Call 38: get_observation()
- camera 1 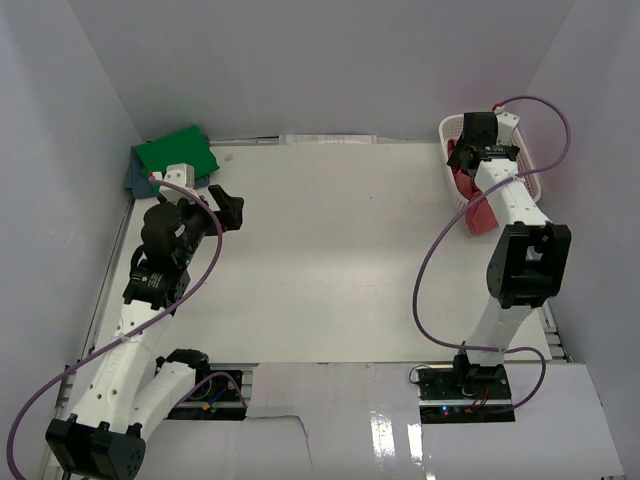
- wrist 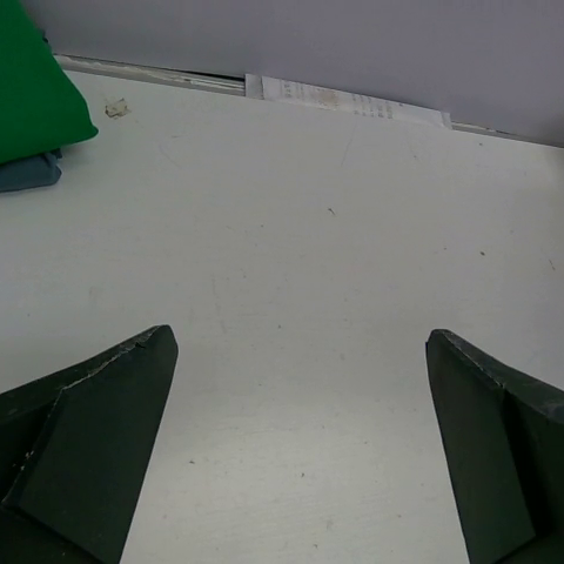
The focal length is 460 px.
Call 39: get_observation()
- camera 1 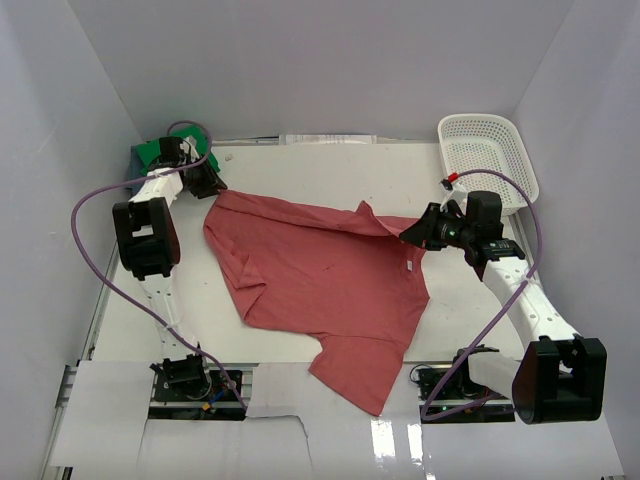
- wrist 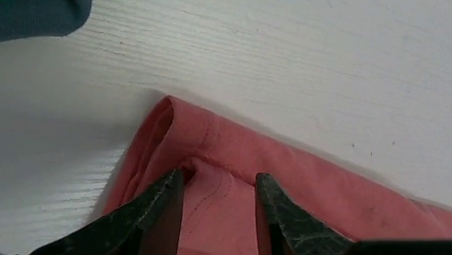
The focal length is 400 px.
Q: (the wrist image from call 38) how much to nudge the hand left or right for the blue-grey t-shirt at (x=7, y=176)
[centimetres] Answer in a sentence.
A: I'd say 27.5 centimetres left.
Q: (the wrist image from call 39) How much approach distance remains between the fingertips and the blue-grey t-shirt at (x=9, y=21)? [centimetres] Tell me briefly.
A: 1.3 centimetres more.
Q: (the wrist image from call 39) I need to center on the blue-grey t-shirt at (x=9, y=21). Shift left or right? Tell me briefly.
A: Left, as far as I can tell.
